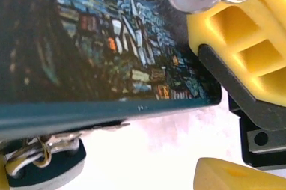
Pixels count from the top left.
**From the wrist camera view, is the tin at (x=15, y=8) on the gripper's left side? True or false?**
True.

